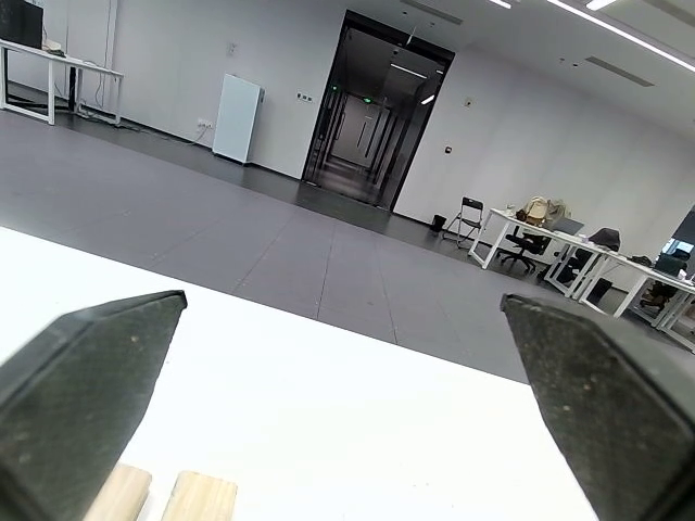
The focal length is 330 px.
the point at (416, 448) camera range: 30.2 cm.
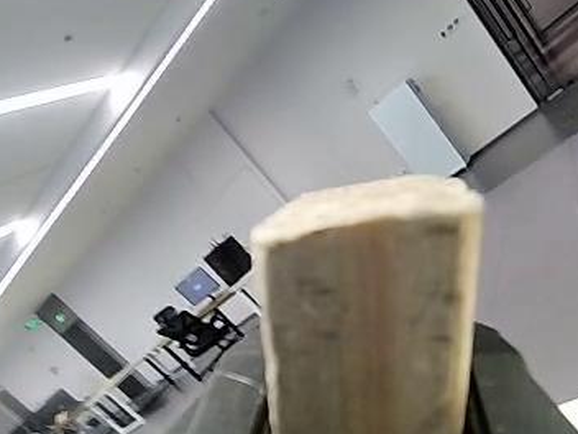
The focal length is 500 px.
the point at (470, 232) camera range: 5.4 cm.
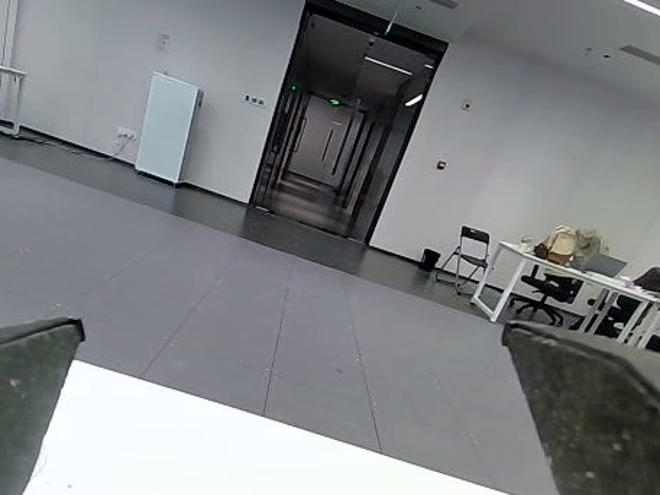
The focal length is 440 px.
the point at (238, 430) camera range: 38.4 cm.
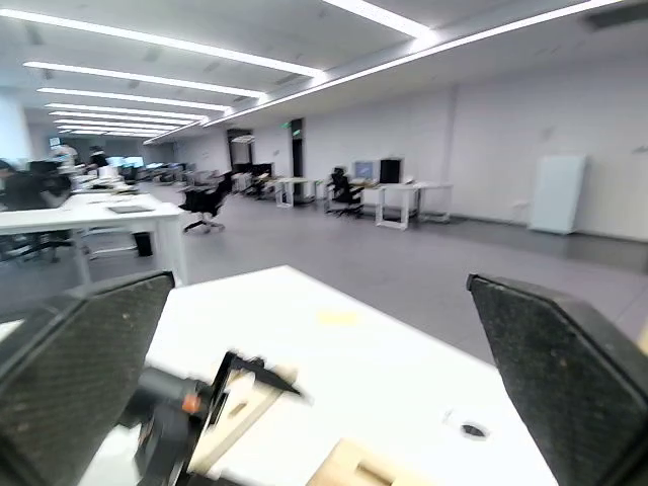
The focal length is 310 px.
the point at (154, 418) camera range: 23.2 cm.
